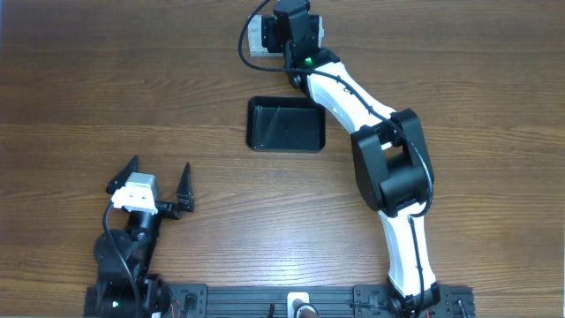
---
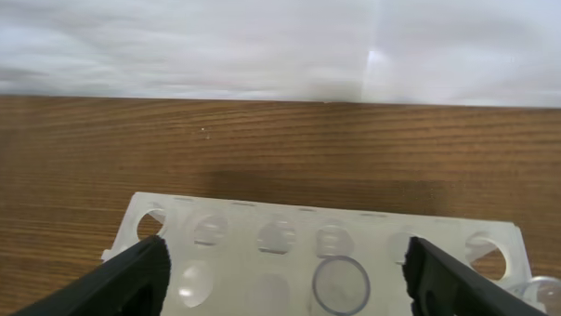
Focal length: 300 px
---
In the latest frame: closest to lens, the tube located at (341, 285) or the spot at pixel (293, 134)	the tube located at (341, 285)
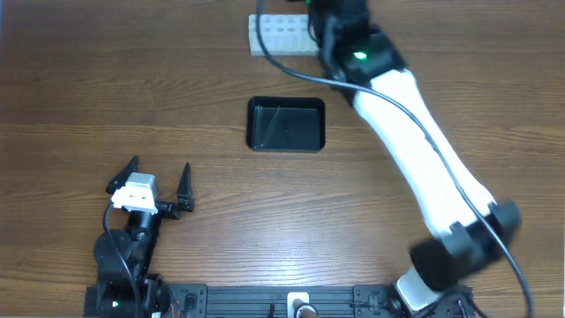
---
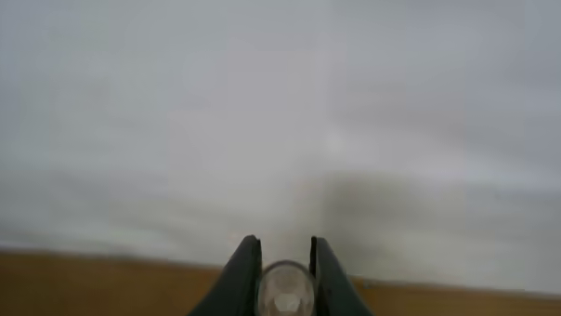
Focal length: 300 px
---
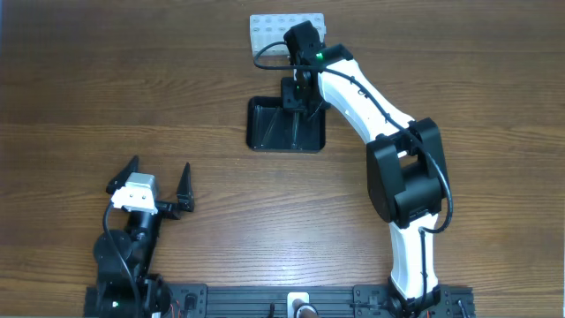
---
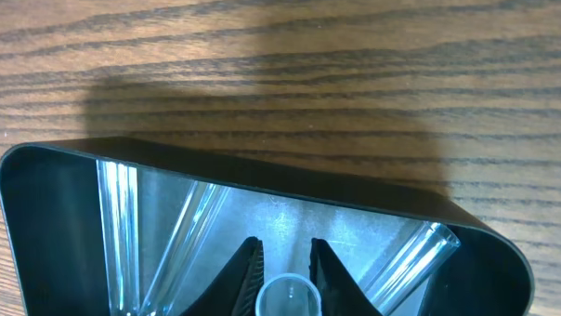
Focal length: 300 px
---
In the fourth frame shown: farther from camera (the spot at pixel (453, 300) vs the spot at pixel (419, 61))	the spot at pixel (453, 300)
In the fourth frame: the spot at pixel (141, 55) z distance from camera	0.30 metres
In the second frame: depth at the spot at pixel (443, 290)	0.07 metres
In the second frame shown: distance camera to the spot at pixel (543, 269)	0.20 metres
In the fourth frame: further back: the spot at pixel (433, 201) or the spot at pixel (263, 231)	the spot at pixel (263, 231)
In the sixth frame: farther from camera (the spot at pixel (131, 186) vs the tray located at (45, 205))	the spot at pixel (131, 186)
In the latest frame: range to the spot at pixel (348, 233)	0.14 metres
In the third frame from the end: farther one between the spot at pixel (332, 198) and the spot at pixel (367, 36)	the spot at pixel (332, 198)
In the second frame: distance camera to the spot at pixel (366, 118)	0.27 metres
